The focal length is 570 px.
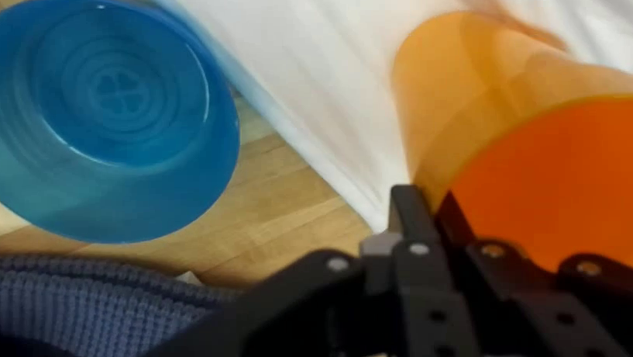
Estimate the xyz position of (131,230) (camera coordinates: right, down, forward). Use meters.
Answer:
(-0.089, 0.025, 0.274)

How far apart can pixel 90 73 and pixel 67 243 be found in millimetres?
107

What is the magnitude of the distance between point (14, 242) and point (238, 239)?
0.124 metres

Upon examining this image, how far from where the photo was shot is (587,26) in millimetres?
262

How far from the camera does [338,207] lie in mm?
327

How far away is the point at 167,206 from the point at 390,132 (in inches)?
4.68

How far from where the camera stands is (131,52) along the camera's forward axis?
26.8 centimetres

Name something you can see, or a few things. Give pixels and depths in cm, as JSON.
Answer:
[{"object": "orange cup", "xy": [571, 153], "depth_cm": 21.3}]

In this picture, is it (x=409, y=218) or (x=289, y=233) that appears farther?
(x=289, y=233)

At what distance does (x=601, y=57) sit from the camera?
0.264 meters

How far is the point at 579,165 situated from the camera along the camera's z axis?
8.34 inches

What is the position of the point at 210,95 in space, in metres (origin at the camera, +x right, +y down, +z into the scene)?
(-0.052, -0.041, 0.278)

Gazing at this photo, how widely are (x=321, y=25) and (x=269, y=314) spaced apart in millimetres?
192

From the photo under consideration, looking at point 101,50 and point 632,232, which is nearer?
point 632,232

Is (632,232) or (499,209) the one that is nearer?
(632,232)

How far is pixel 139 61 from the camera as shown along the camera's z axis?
0.889ft

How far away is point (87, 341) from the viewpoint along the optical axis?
313 mm

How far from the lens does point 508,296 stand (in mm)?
105
